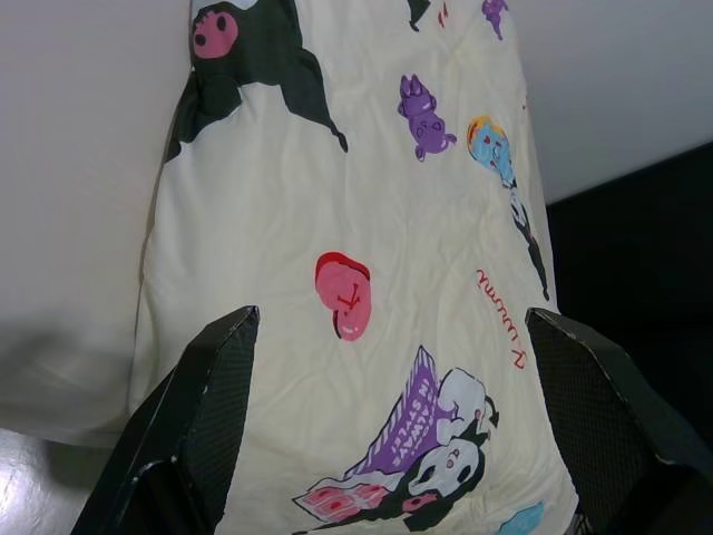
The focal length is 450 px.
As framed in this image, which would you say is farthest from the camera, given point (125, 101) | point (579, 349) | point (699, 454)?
point (125, 101)

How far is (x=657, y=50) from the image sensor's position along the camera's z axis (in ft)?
3.140

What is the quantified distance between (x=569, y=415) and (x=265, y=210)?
0.270 metres

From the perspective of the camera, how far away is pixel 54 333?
0.251 metres

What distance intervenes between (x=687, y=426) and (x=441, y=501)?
0.479 meters

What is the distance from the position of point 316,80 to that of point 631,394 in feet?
1.247

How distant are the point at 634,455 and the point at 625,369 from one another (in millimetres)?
16

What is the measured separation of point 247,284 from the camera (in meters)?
0.305

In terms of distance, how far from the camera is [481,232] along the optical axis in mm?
597

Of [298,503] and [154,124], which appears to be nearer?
[154,124]

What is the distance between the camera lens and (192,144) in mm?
305

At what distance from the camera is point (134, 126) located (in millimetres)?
298

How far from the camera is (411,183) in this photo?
503 millimetres

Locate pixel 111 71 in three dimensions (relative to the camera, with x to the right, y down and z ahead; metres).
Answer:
(-0.171, -0.126, 0.299)

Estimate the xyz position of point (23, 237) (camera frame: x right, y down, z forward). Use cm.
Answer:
(-18.9, -1.0, 24.3)

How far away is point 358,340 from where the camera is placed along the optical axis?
1.214 ft

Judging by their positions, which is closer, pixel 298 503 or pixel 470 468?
pixel 298 503

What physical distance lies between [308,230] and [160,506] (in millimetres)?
293

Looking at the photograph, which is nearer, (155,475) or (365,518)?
(155,475)

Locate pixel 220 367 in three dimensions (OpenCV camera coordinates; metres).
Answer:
(-0.027, 0.021, 0.083)

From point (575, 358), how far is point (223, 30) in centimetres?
34.7

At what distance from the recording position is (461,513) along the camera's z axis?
53.4 centimetres

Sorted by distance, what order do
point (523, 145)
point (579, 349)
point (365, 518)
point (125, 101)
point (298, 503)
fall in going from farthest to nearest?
point (523, 145) > point (365, 518) > point (298, 503) > point (125, 101) > point (579, 349)
